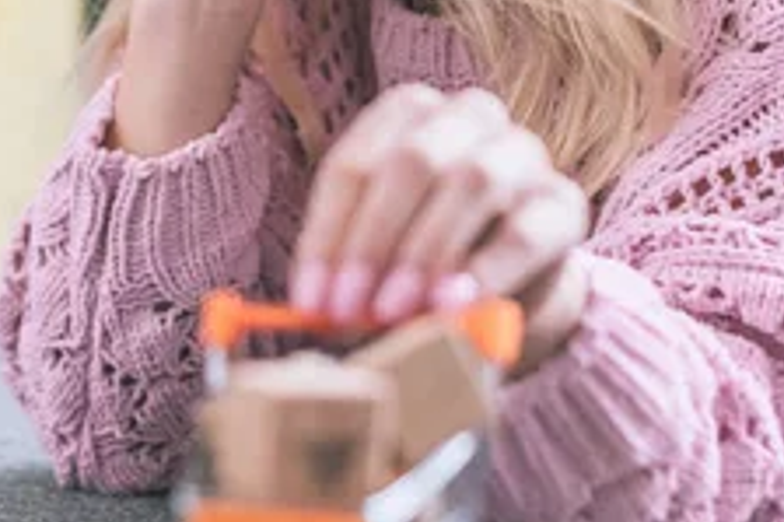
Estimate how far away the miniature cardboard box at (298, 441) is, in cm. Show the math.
Endpoints: (199, 426), (397, 426)
Physical size: about 4.7 cm
Size in the image = 397 - 199 = 198 px
Focal length: about 2510 px
Distance from the camera = focal length * physical size / size in the image = 2510 * 4.7 / 198 = 59.6 cm
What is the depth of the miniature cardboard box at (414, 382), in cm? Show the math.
Endpoints: (385, 451), (496, 397)
Physical size: about 3.2 cm
Size in the image = sqrt((496 - 385)^2 + (451 - 397)^2) = 123 px
Distance from the camera = focal length * physical size / size in the image = 2510 * 3.2 / 123 = 65.3 cm
